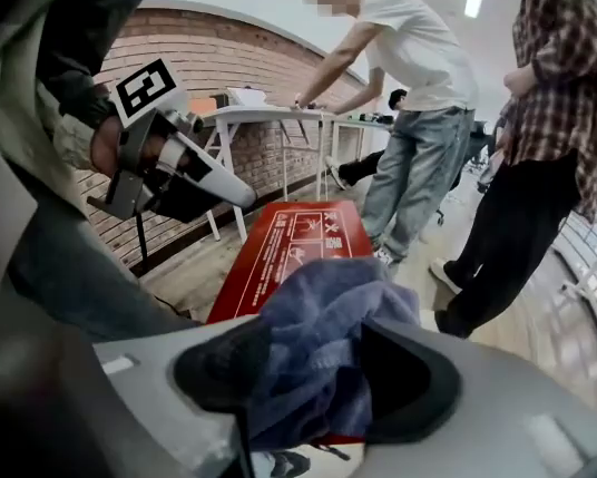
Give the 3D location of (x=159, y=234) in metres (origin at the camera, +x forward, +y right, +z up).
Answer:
(0.914, -0.878, 0.023)

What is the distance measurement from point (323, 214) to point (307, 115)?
2.443ft

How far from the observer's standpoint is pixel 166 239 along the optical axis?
95.7cm

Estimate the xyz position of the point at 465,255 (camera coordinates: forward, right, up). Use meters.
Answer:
(0.613, 0.827, -0.090)

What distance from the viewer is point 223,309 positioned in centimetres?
16.5

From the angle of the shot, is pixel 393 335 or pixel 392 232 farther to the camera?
pixel 392 232

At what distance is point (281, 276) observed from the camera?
0.195 metres

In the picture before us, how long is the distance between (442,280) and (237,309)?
1093 mm

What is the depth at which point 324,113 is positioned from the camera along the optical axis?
2.581 feet

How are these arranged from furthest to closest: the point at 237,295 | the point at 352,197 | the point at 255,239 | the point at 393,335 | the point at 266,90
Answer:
1. the point at 352,197
2. the point at 266,90
3. the point at 255,239
4. the point at 237,295
5. the point at 393,335

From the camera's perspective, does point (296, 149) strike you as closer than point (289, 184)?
Yes

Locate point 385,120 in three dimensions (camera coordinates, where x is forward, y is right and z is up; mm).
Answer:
(1593, 1022, 1417)

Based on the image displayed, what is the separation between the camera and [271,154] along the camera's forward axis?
1.407m

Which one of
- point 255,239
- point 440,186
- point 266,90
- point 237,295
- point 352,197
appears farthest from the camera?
point 352,197

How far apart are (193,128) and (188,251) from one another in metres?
1.128

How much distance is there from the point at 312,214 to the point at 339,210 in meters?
0.053

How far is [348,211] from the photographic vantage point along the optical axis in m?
0.307

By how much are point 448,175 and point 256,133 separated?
130.9 centimetres

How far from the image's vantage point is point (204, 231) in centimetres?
116.6

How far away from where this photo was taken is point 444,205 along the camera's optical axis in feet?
5.215

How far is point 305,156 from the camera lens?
1.785 metres

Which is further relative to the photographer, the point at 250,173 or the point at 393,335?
the point at 250,173

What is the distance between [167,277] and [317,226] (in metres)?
1.059
